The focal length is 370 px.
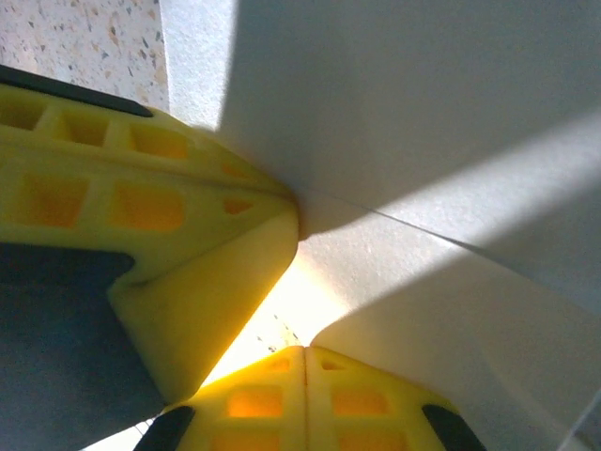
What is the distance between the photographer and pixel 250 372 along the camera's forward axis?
76 millimetres

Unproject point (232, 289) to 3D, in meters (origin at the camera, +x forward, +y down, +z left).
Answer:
(0.060, 0.010, 0.011)

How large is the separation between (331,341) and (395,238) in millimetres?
35

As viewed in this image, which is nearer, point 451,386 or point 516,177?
point 516,177

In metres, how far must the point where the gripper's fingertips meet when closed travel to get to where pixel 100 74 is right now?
0.100

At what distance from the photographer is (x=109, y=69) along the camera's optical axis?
101mm

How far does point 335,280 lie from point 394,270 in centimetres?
1.5

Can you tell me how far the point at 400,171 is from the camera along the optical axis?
5.9 centimetres

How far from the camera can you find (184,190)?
0.197 feet

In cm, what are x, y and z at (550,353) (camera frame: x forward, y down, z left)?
(5.5, 1.9, -3.8)

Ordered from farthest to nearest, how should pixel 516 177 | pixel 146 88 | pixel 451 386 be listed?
pixel 146 88 > pixel 451 386 > pixel 516 177

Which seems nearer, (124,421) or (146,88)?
(124,421)

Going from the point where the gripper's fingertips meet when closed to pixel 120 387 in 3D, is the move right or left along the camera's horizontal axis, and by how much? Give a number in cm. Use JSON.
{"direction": "left", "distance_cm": 2.8}

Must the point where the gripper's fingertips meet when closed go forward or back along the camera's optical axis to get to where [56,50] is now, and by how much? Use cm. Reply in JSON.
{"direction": "forward", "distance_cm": 2.3}

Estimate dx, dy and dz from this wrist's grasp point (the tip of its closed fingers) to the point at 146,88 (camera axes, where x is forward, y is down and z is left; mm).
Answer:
(1, -71, 41)

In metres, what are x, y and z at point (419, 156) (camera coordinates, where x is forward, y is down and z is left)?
(0.056, -0.011, -0.018)

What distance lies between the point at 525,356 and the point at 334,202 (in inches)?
1.60

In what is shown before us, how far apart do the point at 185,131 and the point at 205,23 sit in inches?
0.85

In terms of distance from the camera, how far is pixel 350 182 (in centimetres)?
6.6

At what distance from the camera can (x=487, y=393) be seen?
6.5cm

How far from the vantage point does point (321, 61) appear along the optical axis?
0.198ft

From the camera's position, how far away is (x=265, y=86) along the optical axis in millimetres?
70

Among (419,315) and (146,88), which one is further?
(146,88)

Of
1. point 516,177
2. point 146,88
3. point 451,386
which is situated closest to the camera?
point 516,177

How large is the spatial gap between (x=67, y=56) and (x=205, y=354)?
108mm

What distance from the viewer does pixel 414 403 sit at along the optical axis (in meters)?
0.065

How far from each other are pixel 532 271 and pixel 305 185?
41 millimetres
